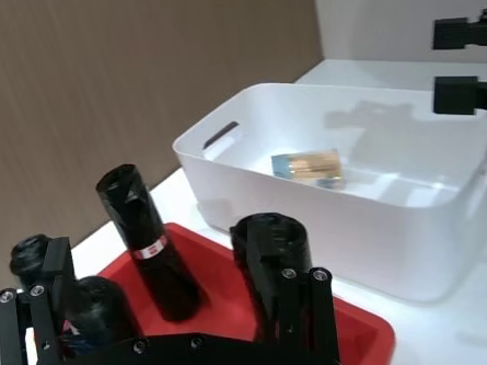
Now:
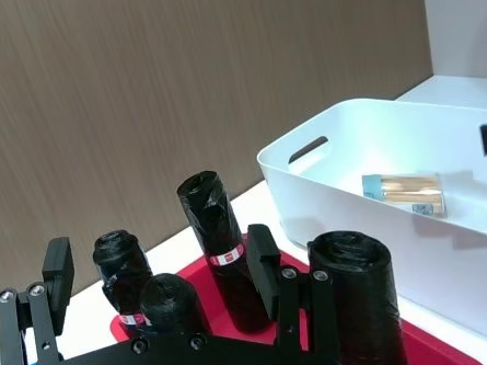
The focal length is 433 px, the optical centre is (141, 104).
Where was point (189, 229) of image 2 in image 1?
[110, 225]
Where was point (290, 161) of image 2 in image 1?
[204, 148]
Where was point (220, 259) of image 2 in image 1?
[144, 252]
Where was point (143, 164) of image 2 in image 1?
[58, 163]
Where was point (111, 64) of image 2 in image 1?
[17, 58]
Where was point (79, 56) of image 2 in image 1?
out of view
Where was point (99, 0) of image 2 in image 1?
out of view
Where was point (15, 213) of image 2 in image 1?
out of view
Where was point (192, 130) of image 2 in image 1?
[106, 124]
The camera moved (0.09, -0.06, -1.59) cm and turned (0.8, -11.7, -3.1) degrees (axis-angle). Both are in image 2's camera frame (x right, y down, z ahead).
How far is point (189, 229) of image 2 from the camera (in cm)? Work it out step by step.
Same point in image 1: (110, 225)
Lens distortion: small
Without the rotation = (110, 225) rotated by (-0.8, 11.7, 3.1) degrees = (192, 233)
Shift in y = 233 - 229 = 4 px, too small to triangulate
Depth ≈ 63.0 cm
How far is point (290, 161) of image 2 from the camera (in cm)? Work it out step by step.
Same point in image 1: (204, 148)
Lens distortion: small
Without the rotation = (204, 148) rotated by (-0.8, 11.7, 3.1) degrees = (296, 163)
Shift in x = 296 - 290 = 6 px, too small to triangulate
Depth ≈ 67.6 cm
